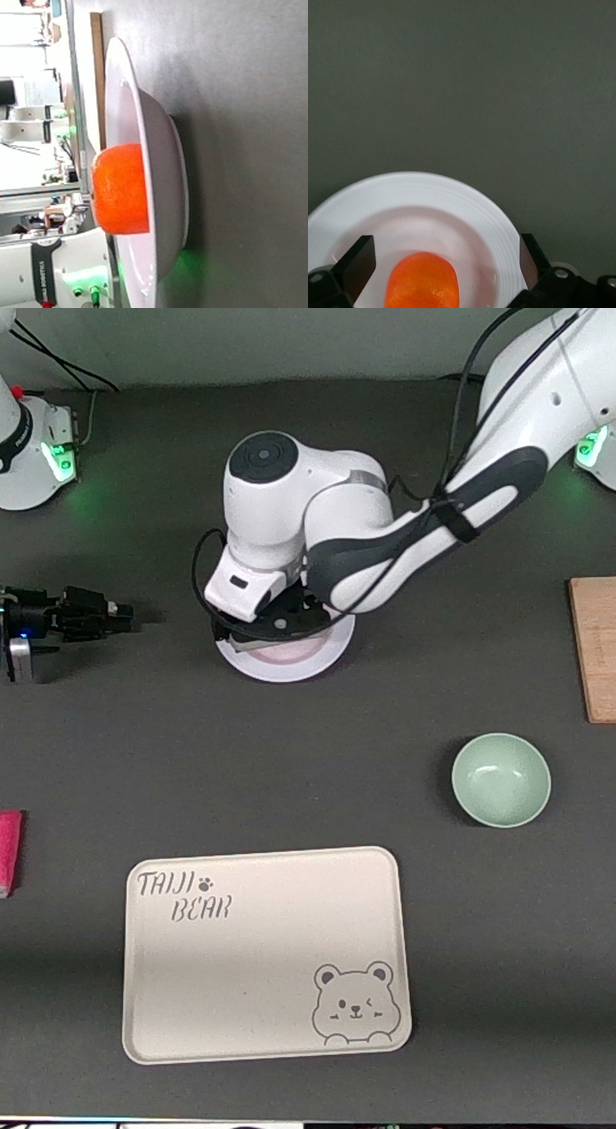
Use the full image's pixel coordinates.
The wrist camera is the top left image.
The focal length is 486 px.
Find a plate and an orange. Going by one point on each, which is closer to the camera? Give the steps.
Plate: pixel (154, 142), depth ≈ 28.9 cm
Orange: pixel (120, 189), depth ≈ 33.0 cm
Comparison: 28.9 < 33.0
Closer to the camera: plate
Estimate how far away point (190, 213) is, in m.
0.324
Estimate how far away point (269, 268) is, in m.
0.206
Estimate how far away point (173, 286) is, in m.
0.407
